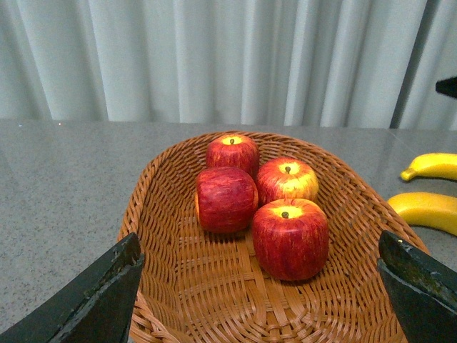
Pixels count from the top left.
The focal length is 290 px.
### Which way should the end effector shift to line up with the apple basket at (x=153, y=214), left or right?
Left, that's it.

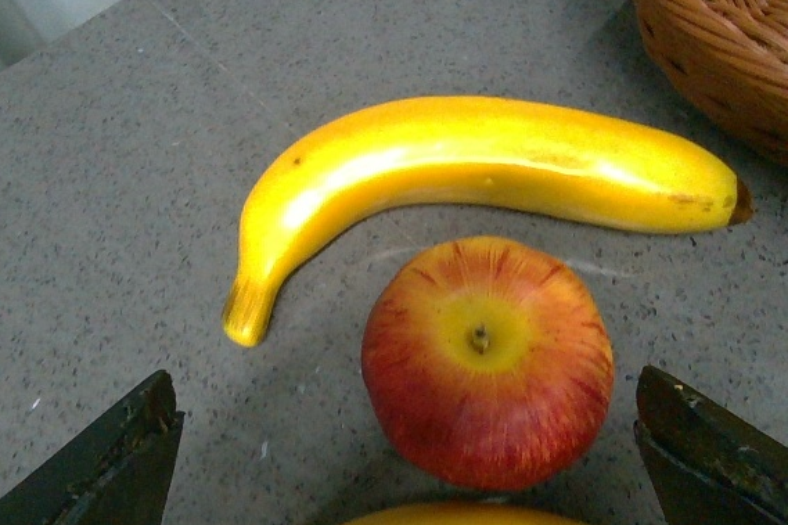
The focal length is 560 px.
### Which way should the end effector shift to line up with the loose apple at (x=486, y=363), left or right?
Right, that's it.

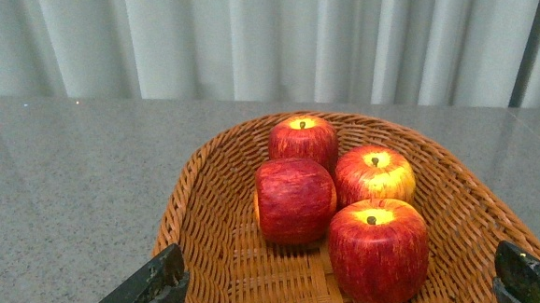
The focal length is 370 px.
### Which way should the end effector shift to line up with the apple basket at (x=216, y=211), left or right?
Left, that's it.

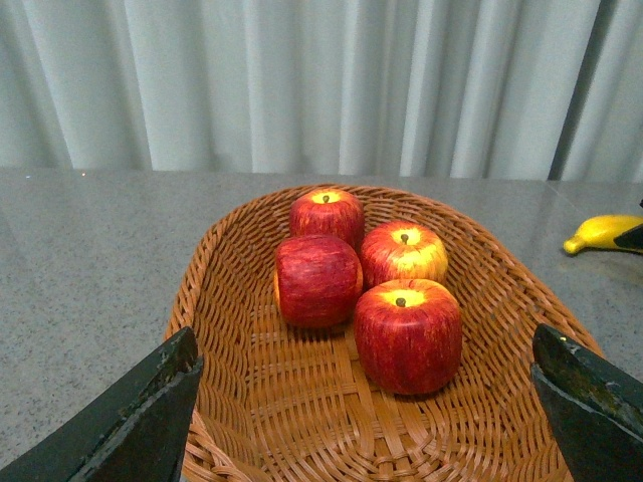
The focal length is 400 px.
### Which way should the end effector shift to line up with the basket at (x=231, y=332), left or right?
Left, that's it.

